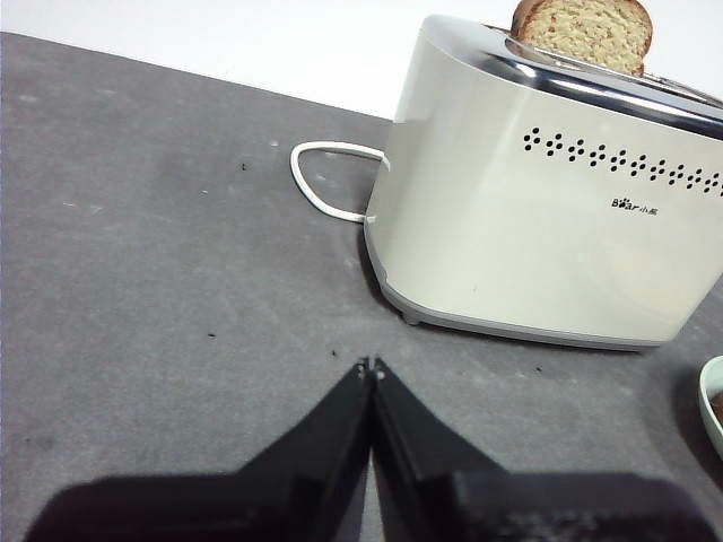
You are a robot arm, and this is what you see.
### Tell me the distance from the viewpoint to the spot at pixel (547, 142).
From where the picture was taken, the spot at pixel (547, 142) is about 0.278 m away.

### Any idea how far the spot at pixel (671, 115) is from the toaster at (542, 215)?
The distance from the spot at pixel (671, 115) to the toaster at (542, 215) is 0.083 m.

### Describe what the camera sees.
A toaster with a slice of bread sticking out of its top stands on a dark grey surface, with its cord looping out at one end. Part of a bowl shows at the right edge, and the dark tips of a gripper reach in from the bottom. The background behind the surface is plain and white.

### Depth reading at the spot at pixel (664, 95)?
The range from the camera to the spot at pixel (664, 95) is 0.296 m.

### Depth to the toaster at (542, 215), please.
The z-distance from the camera to the toaster at (542, 215) is 0.304 m.

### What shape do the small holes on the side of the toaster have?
They are small round dots grouped in little clusters along a row.

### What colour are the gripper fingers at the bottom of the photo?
Black

